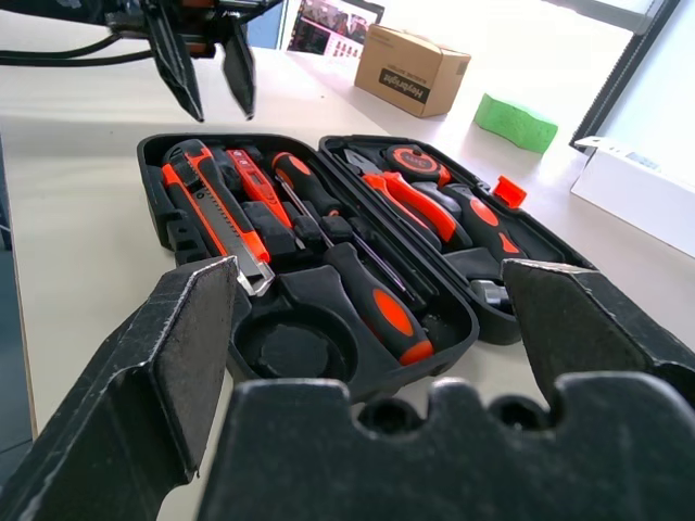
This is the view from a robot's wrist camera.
[request] Is point x=169, y=141 out past 70 cm from the camera? Return JSON.
[reply] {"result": false}
[request] Judging from the image, how far is point x=290, y=330 from point x=438, y=225 (centimeters)? Return JSON.
[reply] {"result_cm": 17.2}
[request] Could you check which is nearer to the camera, point x=55, y=267 or point x=653, y=199? Return JSON.
[reply] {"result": "point x=55, y=267"}
[request] Along the viewing direction, how far away is point x=290, y=330 (centimeters)? Return JSON.
[reply] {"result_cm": 21.9}
[request] Find the distance between point x=438, y=225 and the camera. Report lengths in centimeters. Return JSON.
[reply] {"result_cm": 34.2}
